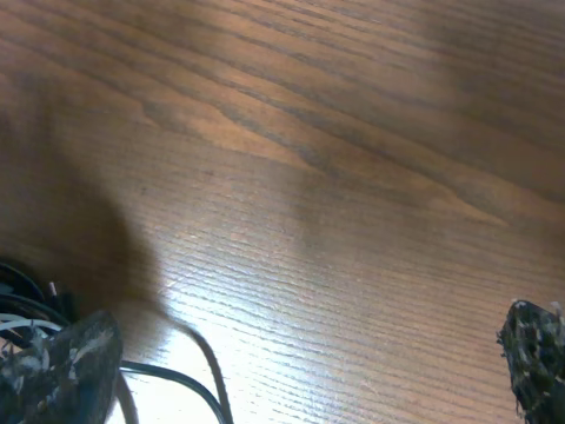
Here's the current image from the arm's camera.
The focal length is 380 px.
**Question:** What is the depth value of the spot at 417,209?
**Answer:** The camera is 8.0 inches from the spot at 417,209.

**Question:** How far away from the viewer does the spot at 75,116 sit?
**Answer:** About 8.8 inches from the camera.

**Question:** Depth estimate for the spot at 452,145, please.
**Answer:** About 8.0 inches.

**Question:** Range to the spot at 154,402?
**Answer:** 8.3 inches.

